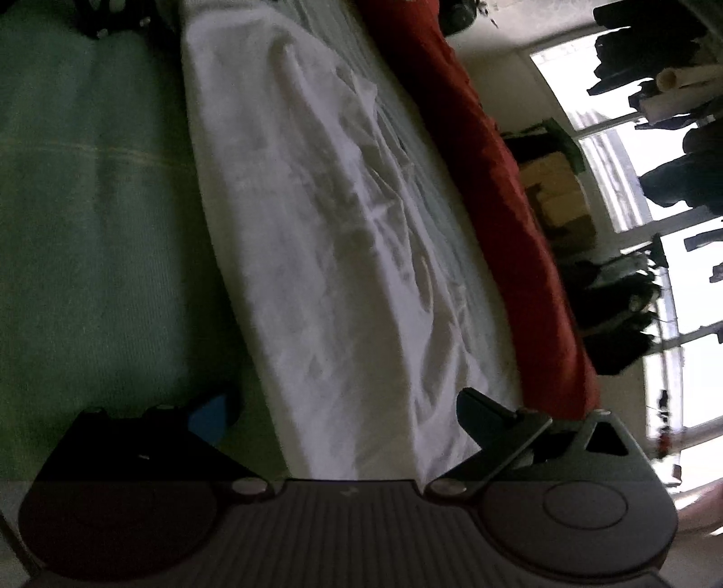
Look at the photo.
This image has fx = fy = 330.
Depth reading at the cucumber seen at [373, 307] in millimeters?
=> Cucumber not found.
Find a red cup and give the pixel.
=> No red cup visible.
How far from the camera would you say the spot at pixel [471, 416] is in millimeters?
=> Approx. 117 mm.
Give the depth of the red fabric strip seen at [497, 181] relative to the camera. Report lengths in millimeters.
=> Approx. 525 mm.
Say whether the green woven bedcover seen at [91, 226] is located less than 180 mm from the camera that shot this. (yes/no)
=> Yes.
